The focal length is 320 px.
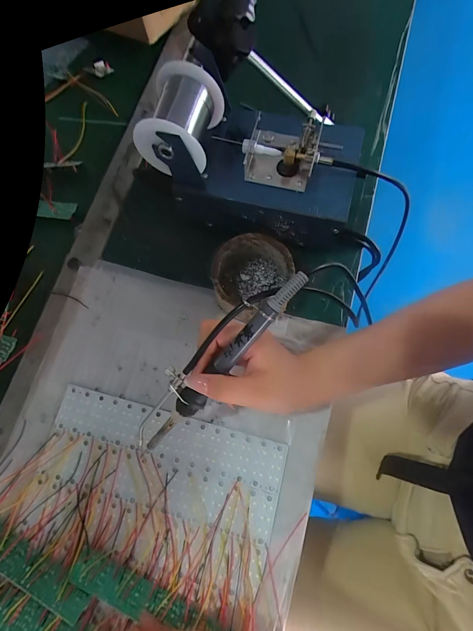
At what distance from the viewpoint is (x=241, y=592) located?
287 mm

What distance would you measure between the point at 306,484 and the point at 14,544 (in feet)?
0.916

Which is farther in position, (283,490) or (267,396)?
(283,490)

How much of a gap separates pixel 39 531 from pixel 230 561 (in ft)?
0.609

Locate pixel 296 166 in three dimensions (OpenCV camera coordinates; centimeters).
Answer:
(6.1, -15.0, 32.0)

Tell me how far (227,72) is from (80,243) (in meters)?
0.244

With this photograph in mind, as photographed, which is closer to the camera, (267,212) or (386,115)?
(267,212)

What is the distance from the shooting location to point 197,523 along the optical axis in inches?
11.89

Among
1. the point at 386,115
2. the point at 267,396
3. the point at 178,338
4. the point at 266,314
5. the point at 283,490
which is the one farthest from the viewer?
the point at 386,115

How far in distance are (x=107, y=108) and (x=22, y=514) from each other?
1.636 feet

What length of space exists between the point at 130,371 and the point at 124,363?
0.036ft

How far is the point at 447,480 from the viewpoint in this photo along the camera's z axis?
0.320 metres

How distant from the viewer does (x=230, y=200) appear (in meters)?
0.318

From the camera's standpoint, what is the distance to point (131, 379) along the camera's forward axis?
342 millimetres

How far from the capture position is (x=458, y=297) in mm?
307

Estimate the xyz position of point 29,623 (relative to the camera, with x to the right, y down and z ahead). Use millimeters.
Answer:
(-175, 260, 267)

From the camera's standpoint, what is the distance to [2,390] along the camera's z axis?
0.354m

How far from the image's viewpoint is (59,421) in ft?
1.088

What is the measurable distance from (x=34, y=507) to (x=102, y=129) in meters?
0.459

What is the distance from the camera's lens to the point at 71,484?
31.5 cm

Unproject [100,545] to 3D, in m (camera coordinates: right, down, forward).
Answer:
(-0.129, 0.217, 0.299)

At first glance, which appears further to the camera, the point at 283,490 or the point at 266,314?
the point at 283,490

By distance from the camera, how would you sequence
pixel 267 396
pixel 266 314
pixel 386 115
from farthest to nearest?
pixel 386 115 > pixel 267 396 > pixel 266 314
